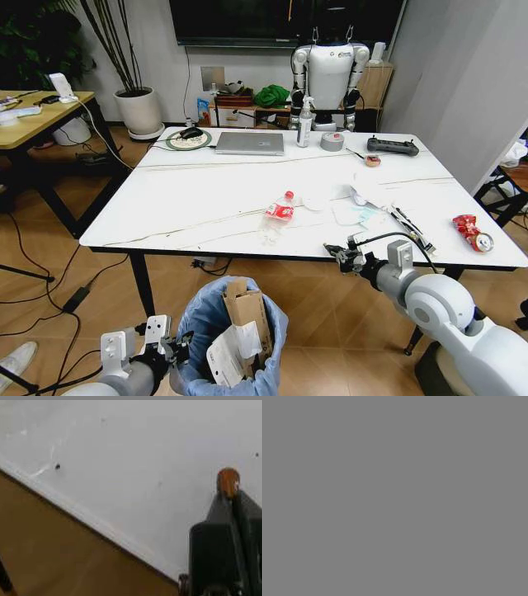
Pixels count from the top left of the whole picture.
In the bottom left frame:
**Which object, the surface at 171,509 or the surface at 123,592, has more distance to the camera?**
the surface at 123,592

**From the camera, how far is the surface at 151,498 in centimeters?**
approx. 14.6 centimetres

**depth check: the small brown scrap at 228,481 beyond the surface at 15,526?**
no

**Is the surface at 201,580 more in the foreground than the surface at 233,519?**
yes

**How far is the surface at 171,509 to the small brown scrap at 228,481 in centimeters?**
approx. 2.8 centimetres

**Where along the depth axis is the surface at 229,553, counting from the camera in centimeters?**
approx. 9.6 centimetres

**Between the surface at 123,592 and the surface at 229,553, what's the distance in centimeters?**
approx. 90.8 centimetres

